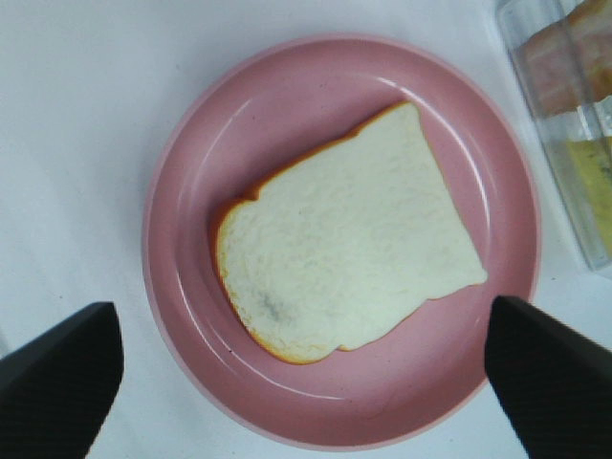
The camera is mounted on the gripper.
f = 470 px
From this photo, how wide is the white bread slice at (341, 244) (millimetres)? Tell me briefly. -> Something like 128 millimeters.
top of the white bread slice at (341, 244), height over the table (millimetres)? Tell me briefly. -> It reaches 28 millimeters.
